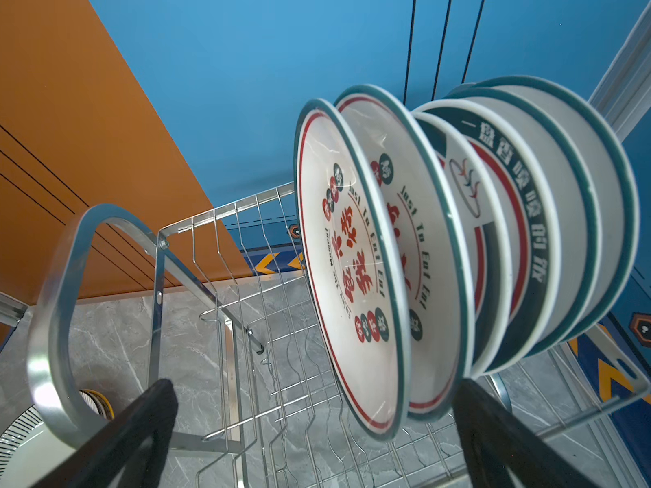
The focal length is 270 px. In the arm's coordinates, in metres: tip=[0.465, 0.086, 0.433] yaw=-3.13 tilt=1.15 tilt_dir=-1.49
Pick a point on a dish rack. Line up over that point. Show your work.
Dish rack: at (59, 337)
Spot straight below the gripper: (361, 457)
Gap right in the picture ≈ -0.140 m
Gap up in the picture ≈ 0.030 m
Picture right, in the arm's axes = (cos(yaw), sin(yaw)) = (cos(-3.13), sin(-3.13)) = (-1.000, -0.012)
Picture up, in the arm's axes = (-sin(yaw), cos(yaw)) = (0.012, -1.000)
Move = gap right × picture right + gap up × picture up = -0.140 × (-1.000, -0.012) + 0.030 × (0.012, -1.000) = (0.140, -0.028) m
Target = tip + move = (0.465, 0.086) + (0.140, -0.028) = (0.605, 0.058) m
Length of the move = √(0.140² + (-0.028)²) = 0.143 m
Lined up to begin with (within 0.02 m)? 0.143 ≥ 0.02, so no
